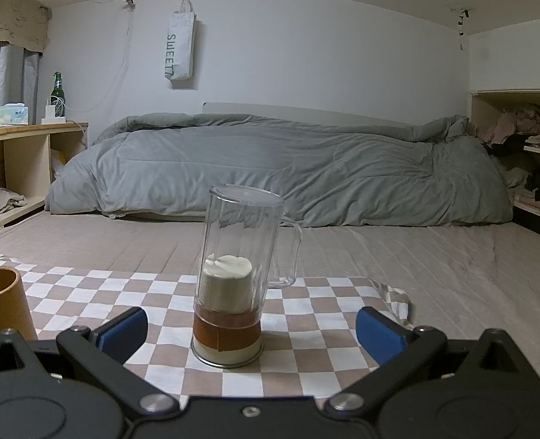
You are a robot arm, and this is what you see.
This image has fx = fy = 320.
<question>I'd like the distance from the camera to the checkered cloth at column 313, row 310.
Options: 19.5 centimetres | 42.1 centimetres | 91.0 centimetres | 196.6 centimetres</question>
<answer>42.1 centimetres</answer>
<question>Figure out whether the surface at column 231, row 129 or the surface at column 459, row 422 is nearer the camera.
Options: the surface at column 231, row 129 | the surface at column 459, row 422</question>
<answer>the surface at column 459, row 422</answer>
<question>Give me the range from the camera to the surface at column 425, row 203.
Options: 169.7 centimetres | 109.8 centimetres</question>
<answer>109.8 centimetres</answer>
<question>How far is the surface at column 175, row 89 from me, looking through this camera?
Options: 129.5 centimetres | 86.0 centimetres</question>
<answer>129.5 centimetres</answer>
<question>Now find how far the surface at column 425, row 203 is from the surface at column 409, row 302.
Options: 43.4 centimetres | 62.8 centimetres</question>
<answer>62.8 centimetres</answer>
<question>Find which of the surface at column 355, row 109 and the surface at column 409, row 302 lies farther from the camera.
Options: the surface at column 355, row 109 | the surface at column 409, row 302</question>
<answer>the surface at column 355, row 109</answer>
